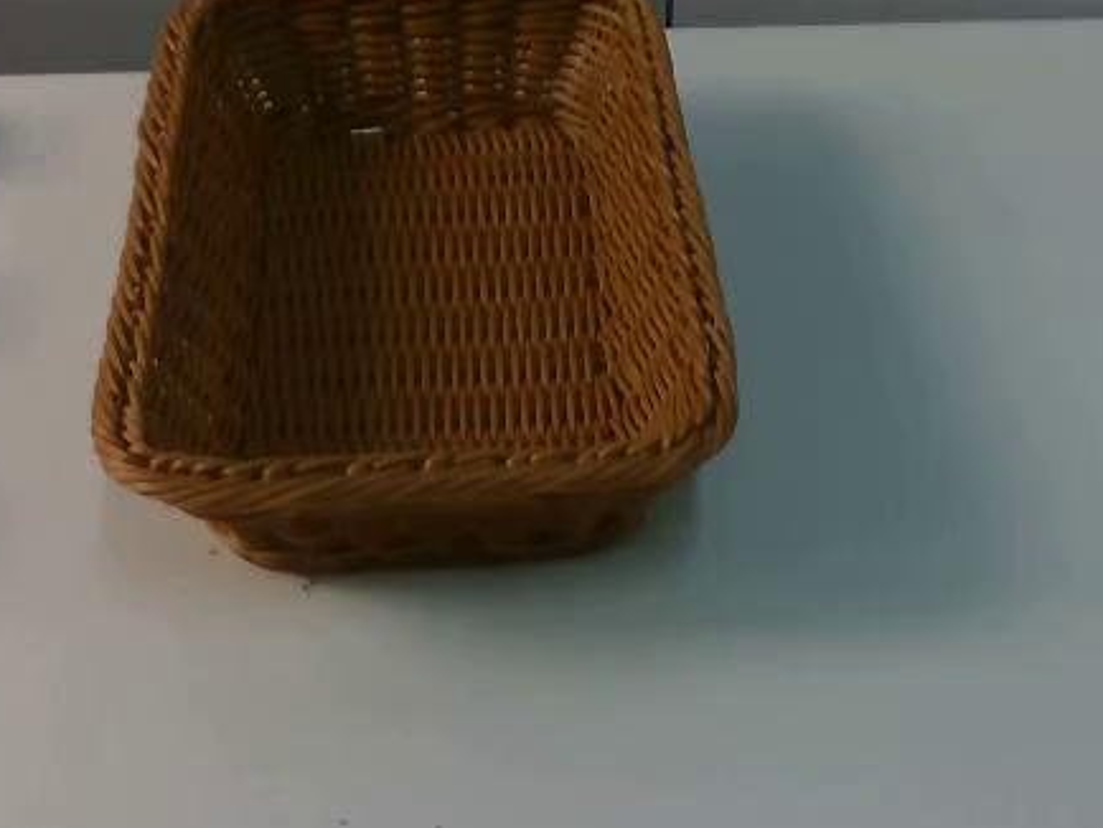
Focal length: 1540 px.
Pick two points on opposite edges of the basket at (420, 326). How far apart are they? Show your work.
Physical size ≈ 19.5 cm
Edge pixels: (120, 275), (712, 266)
Size in pixels = √((712 - 120)² + (275 - 266)²) = 592 px
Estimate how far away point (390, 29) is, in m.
0.646
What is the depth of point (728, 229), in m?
0.644
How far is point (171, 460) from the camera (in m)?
0.456
